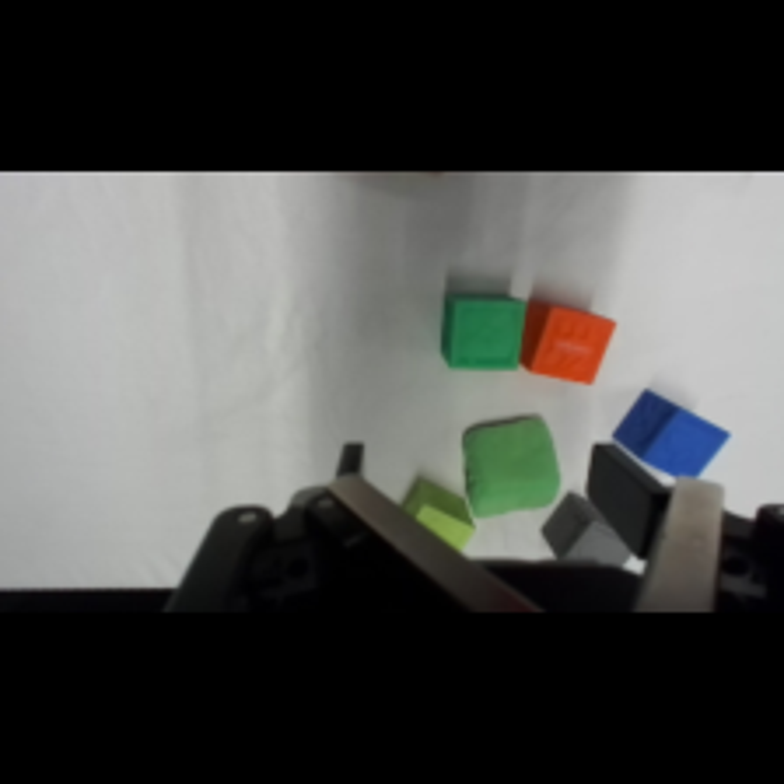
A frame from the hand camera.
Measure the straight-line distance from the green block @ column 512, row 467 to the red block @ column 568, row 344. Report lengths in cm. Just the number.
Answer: 11.8
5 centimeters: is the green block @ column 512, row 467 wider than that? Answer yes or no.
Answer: Yes.
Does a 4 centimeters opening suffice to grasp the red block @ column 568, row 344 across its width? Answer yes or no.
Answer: No.
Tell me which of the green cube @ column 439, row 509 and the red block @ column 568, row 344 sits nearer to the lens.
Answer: red block
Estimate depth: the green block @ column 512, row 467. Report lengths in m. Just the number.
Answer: 0.379
